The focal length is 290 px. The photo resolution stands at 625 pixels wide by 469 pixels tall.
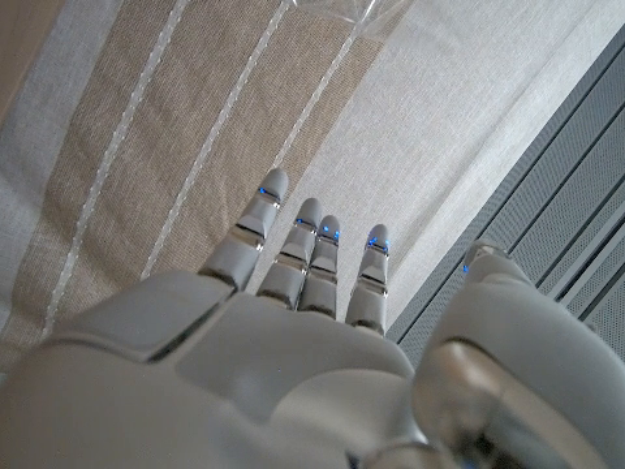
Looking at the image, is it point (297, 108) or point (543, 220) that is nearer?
point (297, 108)

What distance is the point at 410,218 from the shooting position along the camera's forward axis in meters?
0.673

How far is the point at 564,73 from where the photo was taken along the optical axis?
63.8cm

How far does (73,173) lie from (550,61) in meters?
0.958

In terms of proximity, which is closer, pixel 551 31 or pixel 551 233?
pixel 551 31

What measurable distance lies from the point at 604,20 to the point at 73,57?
3.438ft

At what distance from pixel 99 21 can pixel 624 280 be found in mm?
1706

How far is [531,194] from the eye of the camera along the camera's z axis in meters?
1.332

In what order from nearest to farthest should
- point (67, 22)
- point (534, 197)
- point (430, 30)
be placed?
point (67, 22) → point (430, 30) → point (534, 197)

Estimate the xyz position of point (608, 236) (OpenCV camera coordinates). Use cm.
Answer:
(126.1, 0.6, 107.8)

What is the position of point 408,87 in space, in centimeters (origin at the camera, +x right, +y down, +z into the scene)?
(19.1, -26.6, 55.9)

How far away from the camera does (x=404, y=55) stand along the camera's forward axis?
1.754ft

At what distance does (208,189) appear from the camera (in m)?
0.540

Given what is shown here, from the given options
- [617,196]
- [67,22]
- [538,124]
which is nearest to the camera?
[67,22]

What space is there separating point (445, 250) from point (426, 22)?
1.582 feet

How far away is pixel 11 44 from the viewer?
373 mm

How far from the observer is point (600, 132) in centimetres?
121.1

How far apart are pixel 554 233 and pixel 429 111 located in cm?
109.5

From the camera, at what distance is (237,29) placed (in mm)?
465

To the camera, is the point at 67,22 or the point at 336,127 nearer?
the point at 67,22

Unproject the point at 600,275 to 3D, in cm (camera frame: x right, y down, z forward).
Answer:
(119.7, 15.6, 105.1)

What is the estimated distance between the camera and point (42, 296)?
21.34 inches

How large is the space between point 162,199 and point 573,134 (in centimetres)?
176.9
